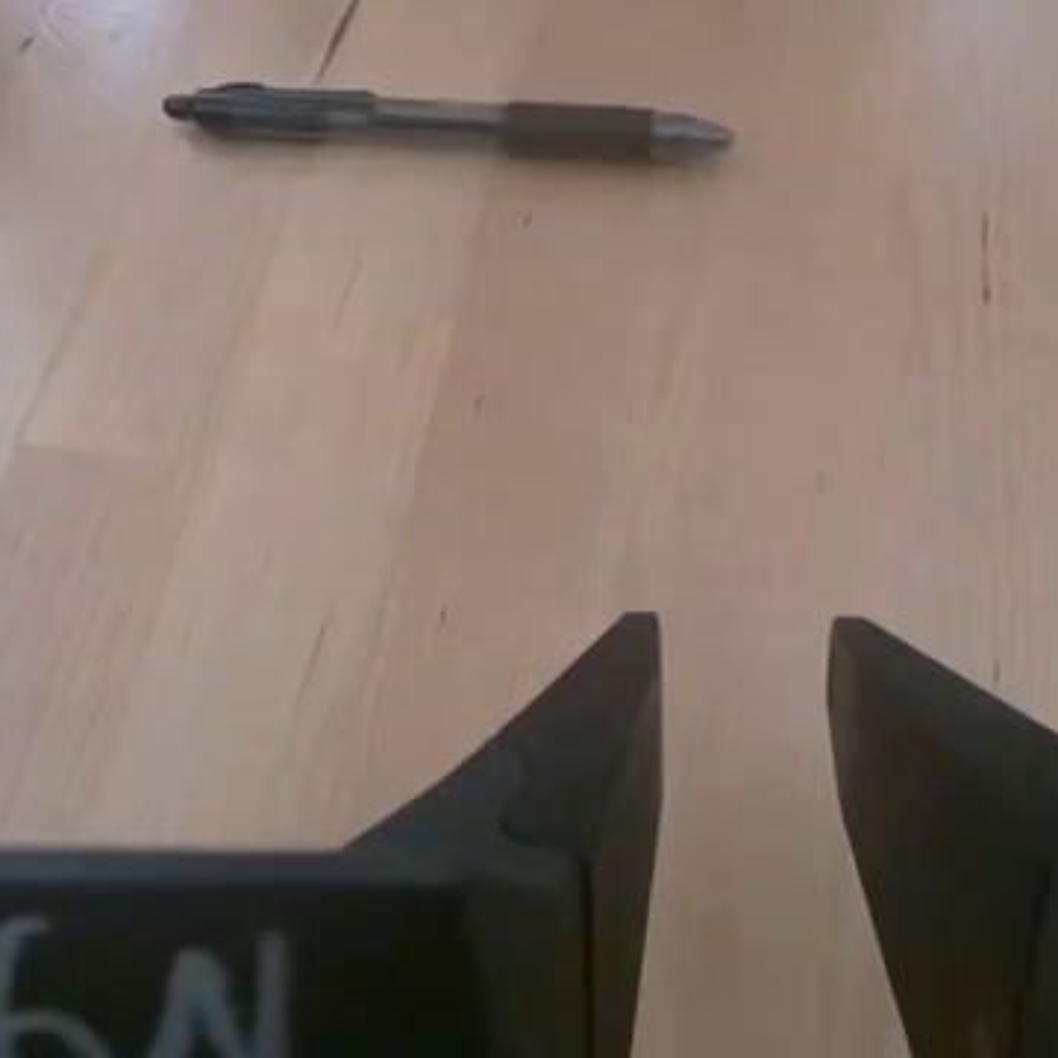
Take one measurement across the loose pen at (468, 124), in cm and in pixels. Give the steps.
True size ≈ 14.2 cm
Edges: (162, 106), (731, 141)
Apparent size = √((731 − 162)² + (141 − 106)²) = 570 px
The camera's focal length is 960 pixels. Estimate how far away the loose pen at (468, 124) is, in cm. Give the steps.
Distance = focal length × true size / apparent size = 960 × 14.2 / 570 = 23.9 cm
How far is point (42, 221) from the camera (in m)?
0.23
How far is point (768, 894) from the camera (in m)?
0.17
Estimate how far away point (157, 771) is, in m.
0.18
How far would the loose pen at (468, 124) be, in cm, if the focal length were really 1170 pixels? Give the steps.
Distance = focal length × true size / apparent size = 1170 × 14.2 / 570 = 29.1 cm
